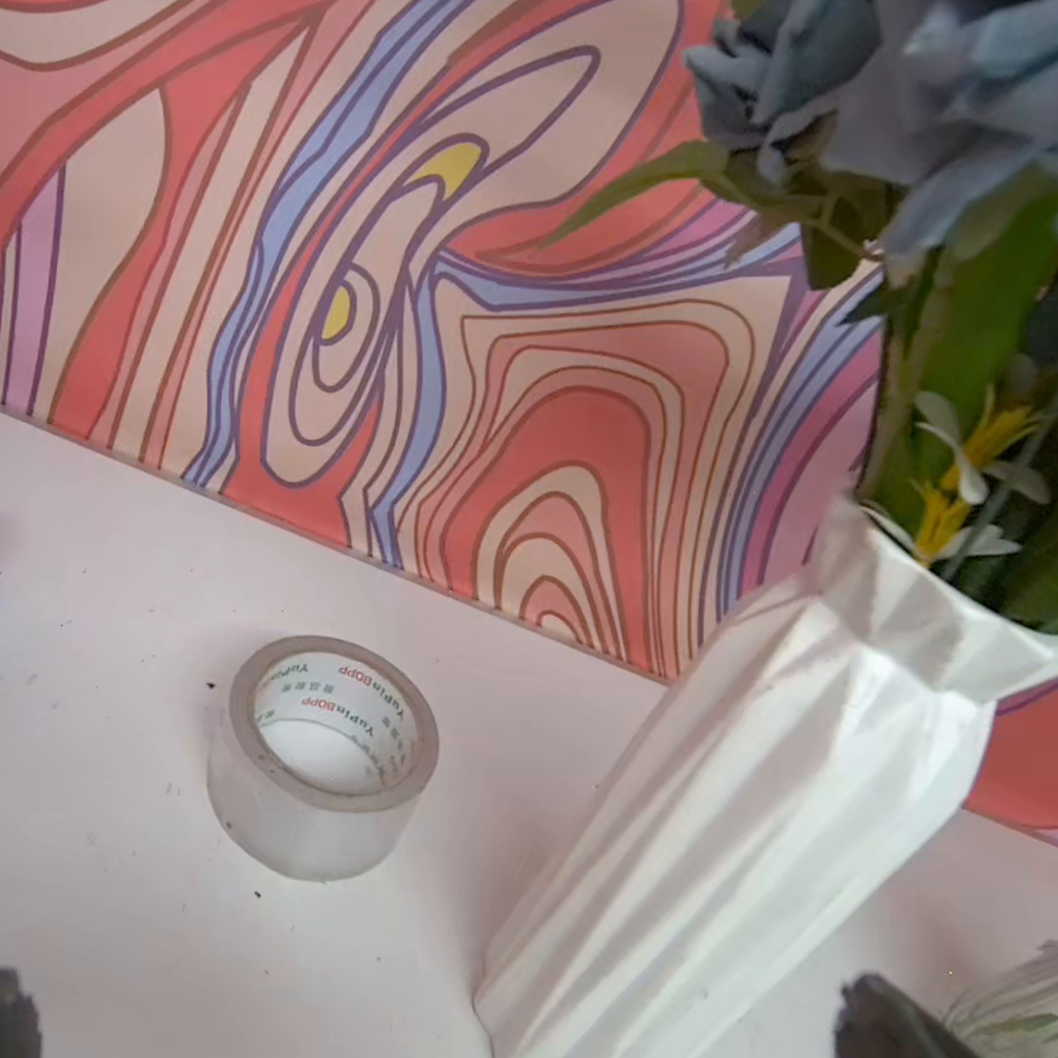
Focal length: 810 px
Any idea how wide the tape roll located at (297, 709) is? It's about 8.8 centimetres across.
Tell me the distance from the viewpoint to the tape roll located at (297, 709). Estimated at 40.5 centimetres.
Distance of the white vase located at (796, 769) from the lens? Looks like 20.5 centimetres.
